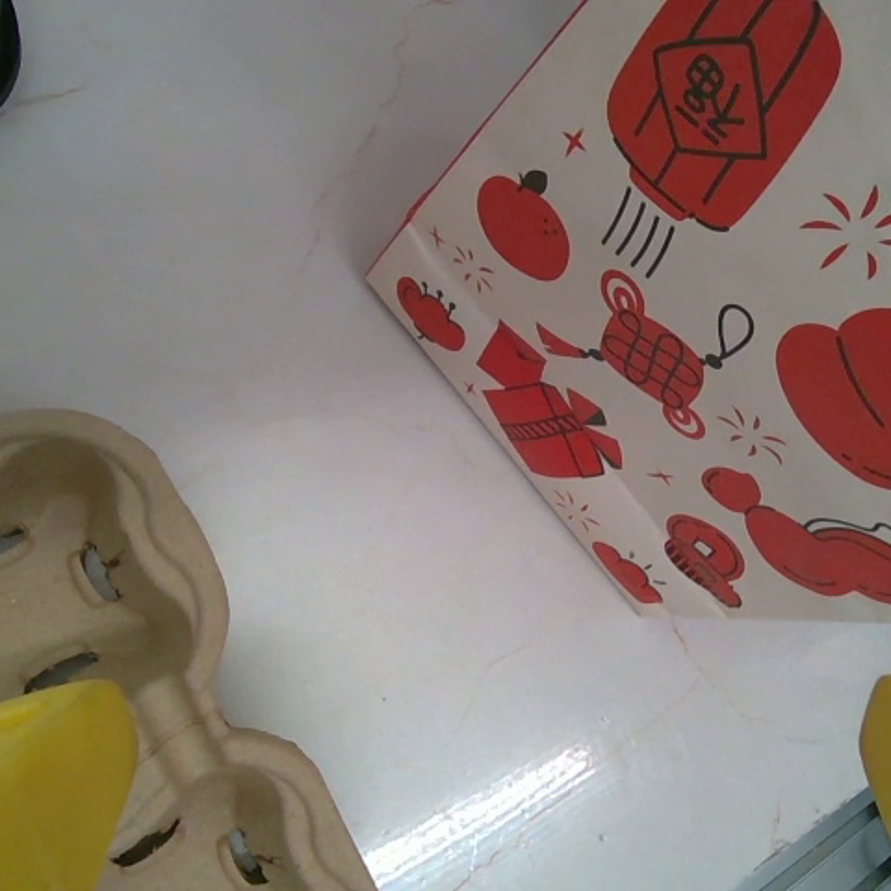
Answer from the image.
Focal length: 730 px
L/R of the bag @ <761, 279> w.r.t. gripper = right
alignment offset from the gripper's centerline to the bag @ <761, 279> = 6.4 centimetres to the right / 3.2 centimetres up
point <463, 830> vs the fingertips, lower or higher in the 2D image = lower
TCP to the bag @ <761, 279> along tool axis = 10.5 centimetres
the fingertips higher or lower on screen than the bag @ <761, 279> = lower
